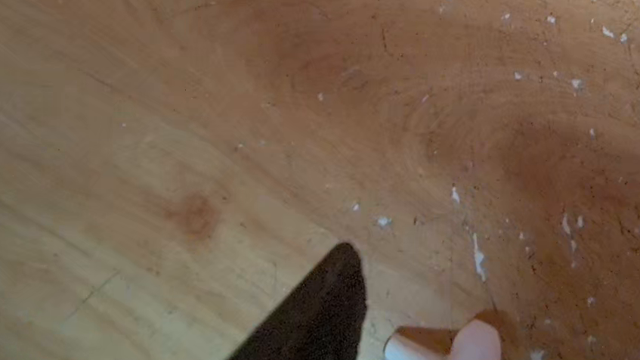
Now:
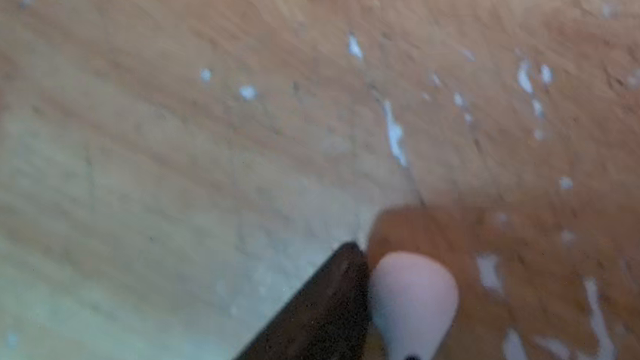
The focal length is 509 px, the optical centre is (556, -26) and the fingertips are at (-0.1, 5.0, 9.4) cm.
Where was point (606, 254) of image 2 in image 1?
[616, 354]
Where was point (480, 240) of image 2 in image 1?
[532, 338]
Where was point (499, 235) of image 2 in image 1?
[545, 335]
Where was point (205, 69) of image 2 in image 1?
[355, 203]
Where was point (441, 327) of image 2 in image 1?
out of view
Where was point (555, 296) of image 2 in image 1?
out of view
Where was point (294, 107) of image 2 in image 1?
[413, 234]
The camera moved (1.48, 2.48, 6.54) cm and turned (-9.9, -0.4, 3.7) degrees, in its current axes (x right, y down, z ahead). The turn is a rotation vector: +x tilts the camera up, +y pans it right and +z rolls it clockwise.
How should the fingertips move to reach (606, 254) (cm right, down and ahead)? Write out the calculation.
Match in image 1: (616, 354)
Lens distortion: small
Corrected for the turn = (616, 354) rotated by (9.9, 0.4, -3.7) degrees = (633, 228)
Parallax in x = 633 - 606 = 27 px
Pixels from centre = 633 - 556 = 77 px
Depth = (focal length * move right - pixels from centre * move ahead) / parallax = (509 * 1.48 - 77 * 6.54) / 27 = (753.32 - 503.58) / 27 = 249.74 / 27 = 9.2 cm
Right of the camera: about 0.9 cm
Down from the camera: about 4.8 cm
Offset = (right, down, depth) - fingertips = (0.9, 4.8, 9.2) - (-0.1, 5.0, 9.4) = (1.0, -0.2, -0.2) cm
Would the fingertips close on that exact spot? yes
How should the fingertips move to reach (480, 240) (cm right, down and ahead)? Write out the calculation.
Match in image 1: (532, 338)
Lens distortion: small
Corrected for the turn = (532, 338) rotated by (9.9, 0.4, -3.7) degrees = (556, 219)
Parallax in x = 556 - 480 = 76 px
Pixels from centre = 556 - 556 = 0 px
Depth = (focal length * move right - pixels from centre * move ahead) / parallax = (509 * 1.48 - 0 * 6.54) / 76 = (753.32 - 0) / 76 = 753.32 / 76 = 9.9 cm
Right of the camera: about -1.5 cm
Down from the camera: about 4.9 cm
Offset = (right, down, depth) - fingertips = (-1.5, 4.9, 9.9) - (-0.1, 5.0, 9.4) = (-1.4, -0.1, 0.5) cm
Would the fingertips close on that exact spot? maybe
